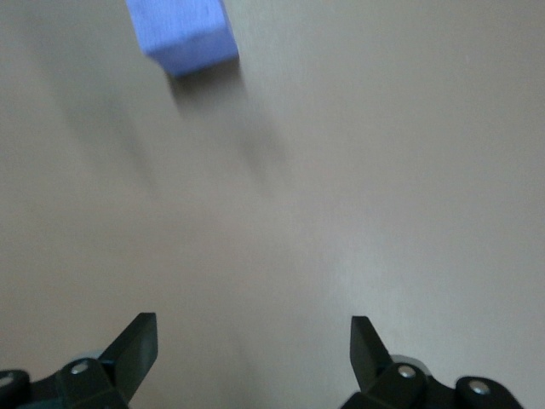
Straight-line distance, gripper fingertips to the blue block at column 186, row 34? 18.9 cm
